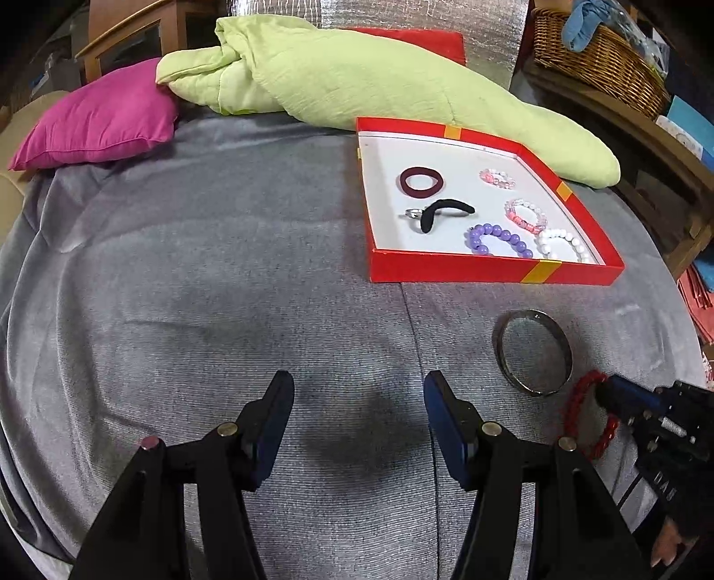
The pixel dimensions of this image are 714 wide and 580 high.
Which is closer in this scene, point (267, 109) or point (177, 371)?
point (177, 371)

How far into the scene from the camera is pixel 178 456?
2.48 inches

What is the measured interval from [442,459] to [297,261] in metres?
0.16

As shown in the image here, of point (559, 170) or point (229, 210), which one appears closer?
point (229, 210)

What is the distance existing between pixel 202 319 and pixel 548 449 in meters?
0.19

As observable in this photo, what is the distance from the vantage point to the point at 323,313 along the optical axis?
16.8 centimetres

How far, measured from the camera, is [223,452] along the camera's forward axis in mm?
64

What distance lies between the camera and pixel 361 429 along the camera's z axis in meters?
0.13

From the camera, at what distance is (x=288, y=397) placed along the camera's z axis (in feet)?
0.35

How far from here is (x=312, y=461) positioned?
0.12m

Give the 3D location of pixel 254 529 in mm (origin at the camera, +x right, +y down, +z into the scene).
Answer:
(-51, 110, 95)

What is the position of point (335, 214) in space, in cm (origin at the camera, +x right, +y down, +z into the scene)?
(-1.8, -8.0, 22.9)

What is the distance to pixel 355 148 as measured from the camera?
0.32 metres

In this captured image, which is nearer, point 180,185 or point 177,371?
point 177,371

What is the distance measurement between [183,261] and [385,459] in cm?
20.3

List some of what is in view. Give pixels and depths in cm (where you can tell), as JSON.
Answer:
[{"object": "wicker basket", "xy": [598, 53]}, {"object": "grey blanket", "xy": [222, 290], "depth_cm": 17.3}]

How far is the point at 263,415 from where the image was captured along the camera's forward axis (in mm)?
84

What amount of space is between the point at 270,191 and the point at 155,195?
174 mm
